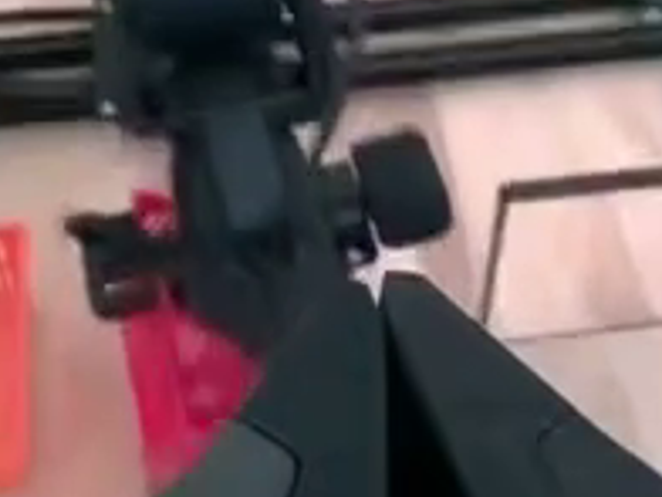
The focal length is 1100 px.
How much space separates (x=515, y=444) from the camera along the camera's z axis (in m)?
0.073

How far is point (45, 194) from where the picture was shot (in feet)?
2.439

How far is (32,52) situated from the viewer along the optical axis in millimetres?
808

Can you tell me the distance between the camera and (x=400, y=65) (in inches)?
31.40

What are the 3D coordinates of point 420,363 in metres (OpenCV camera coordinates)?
(0.007, 0.009, 0.087)

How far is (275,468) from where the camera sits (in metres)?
0.068

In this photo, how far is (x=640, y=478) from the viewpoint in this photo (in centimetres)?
6.8

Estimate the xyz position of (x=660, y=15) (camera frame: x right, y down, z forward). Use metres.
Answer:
(0.244, -0.175, 0.822)

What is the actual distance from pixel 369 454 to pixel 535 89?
0.749m

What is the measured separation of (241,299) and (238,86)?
8.4 centimetres

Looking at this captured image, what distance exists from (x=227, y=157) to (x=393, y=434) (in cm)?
34.0

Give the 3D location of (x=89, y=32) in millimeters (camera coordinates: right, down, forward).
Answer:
(-186, -166, 823)

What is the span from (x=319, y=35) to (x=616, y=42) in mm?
439

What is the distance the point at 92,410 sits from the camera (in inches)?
25.47

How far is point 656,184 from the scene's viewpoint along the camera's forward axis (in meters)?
0.734

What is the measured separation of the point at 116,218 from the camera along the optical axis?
0.570 meters

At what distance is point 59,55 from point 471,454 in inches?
30.86
